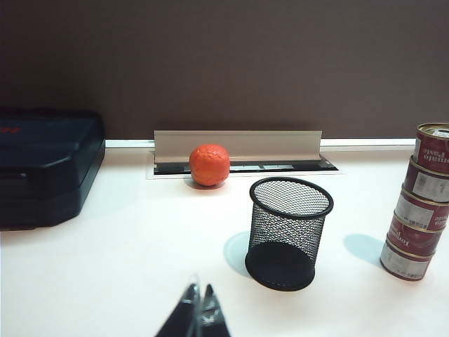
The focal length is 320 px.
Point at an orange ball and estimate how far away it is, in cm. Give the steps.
Location: (209, 161)
Edges: (209, 144), (209, 185)
Span in the image = 185 − 144 = 41 px
Real span ≈ 7.0 cm
Distance = focal length × real span / span in the image = 320 × 7.0 / 41 = 54.6 cm
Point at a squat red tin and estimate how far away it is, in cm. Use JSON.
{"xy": [431, 154], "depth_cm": 31.7}
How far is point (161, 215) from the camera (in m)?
0.464
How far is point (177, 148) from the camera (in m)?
0.659
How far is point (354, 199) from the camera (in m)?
0.547
